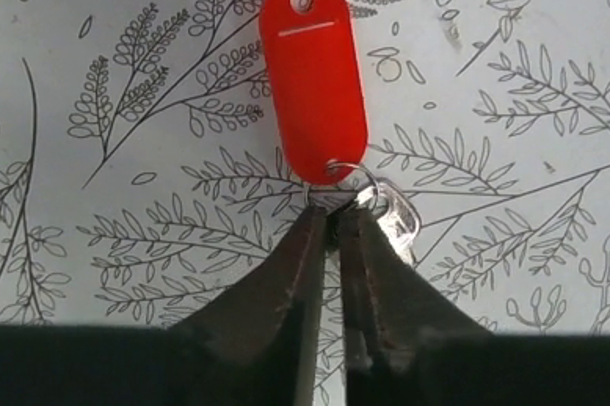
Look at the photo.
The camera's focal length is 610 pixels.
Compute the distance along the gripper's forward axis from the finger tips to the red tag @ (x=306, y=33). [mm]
24 mm
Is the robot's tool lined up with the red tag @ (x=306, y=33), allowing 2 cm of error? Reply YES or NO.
NO
